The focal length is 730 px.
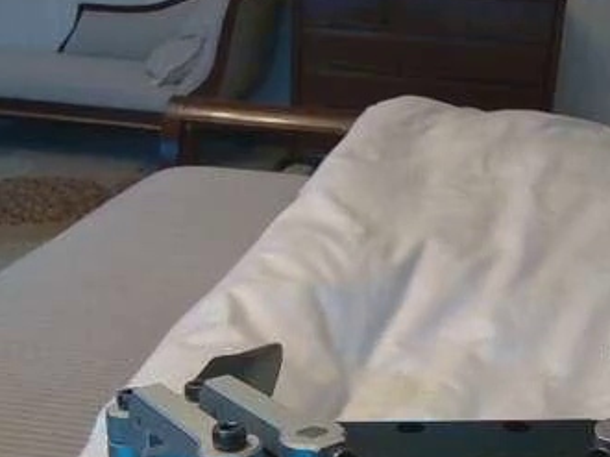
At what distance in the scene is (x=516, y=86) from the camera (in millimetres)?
2964

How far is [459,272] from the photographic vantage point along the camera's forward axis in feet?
2.44

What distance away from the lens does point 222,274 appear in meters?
1.16

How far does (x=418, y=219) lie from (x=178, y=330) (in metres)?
0.38

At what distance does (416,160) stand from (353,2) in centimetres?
198.8

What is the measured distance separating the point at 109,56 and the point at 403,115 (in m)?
2.57

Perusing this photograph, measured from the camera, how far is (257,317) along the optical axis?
0.61m

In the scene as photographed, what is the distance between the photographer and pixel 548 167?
3.669ft

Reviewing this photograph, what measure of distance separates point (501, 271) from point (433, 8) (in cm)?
241.6

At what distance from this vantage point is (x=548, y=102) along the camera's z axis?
9.724 ft

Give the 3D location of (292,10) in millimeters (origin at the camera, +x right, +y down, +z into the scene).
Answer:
(-49, -927, 3089)

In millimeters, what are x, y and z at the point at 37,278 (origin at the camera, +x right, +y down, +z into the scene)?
(-389, 72, 1145)

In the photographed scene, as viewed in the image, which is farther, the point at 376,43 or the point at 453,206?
the point at 376,43

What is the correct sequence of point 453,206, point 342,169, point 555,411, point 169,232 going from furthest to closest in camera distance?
point 169,232 → point 342,169 → point 453,206 → point 555,411

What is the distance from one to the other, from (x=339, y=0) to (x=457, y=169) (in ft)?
6.75

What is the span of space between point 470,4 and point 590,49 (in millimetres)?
793

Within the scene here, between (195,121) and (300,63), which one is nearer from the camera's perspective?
(195,121)

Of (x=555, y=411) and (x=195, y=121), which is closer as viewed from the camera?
(x=555, y=411)

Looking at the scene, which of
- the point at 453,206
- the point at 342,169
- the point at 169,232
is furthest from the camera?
the point at 169,232

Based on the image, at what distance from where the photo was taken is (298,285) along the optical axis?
657 millimetres

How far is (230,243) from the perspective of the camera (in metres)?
1.27

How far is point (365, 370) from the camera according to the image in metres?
0.61

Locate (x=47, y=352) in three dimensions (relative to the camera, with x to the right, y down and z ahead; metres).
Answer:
(-0.307, 0.148, 0.939)
